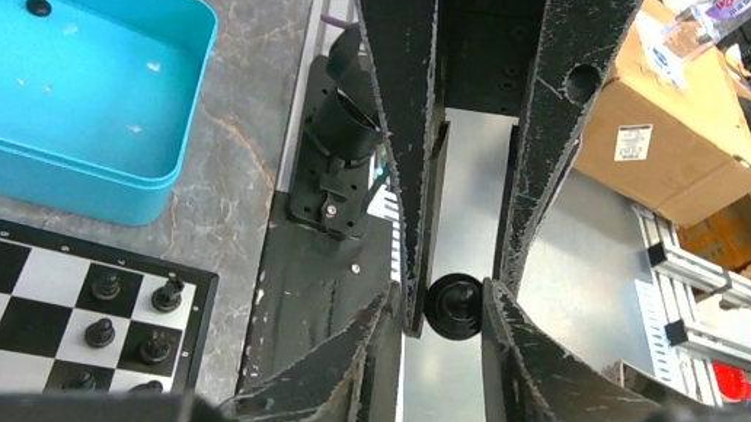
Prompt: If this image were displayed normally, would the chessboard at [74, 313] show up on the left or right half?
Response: left

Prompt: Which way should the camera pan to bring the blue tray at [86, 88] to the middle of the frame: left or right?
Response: left

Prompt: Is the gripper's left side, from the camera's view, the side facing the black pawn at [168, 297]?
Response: yes

